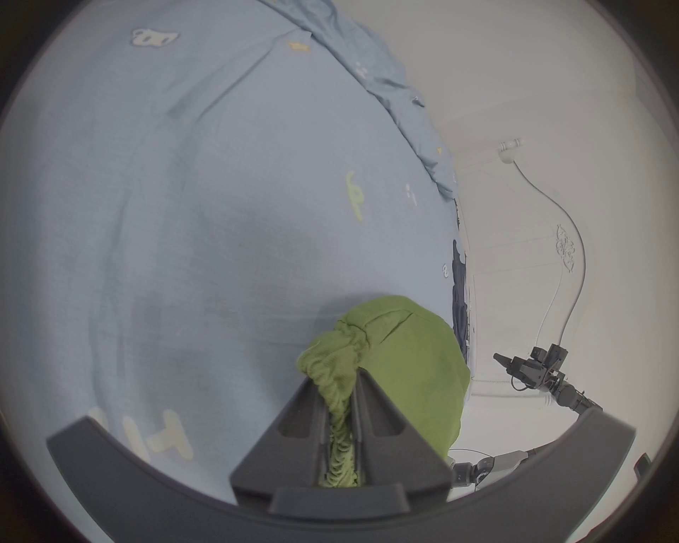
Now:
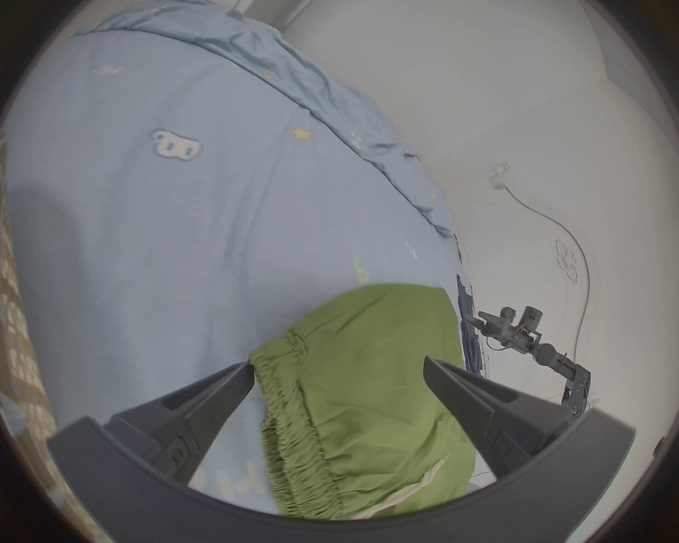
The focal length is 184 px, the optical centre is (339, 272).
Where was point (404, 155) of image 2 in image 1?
[413, 101]
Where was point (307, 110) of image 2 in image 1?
[308, 32]
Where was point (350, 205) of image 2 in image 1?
[347, 121]
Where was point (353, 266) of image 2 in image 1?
[344, 180]
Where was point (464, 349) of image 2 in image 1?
[454, 315]
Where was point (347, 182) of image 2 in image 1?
[346, 101]
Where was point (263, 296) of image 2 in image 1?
[211, 177]
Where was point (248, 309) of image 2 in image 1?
[185, 189]
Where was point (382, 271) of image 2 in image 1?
[378, 200]
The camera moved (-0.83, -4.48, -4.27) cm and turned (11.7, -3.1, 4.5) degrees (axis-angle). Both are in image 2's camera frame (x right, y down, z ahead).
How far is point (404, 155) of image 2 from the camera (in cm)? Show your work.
Same point in image 1: (413, 101)
Lens distortion: too large to triangulate
Estimated depth: about 50.2 cm
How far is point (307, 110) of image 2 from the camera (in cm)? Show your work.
Same point in image 1: (308, 32)
Lens distortion: too large to triangulate
Estimated depth: about 28.8 cm
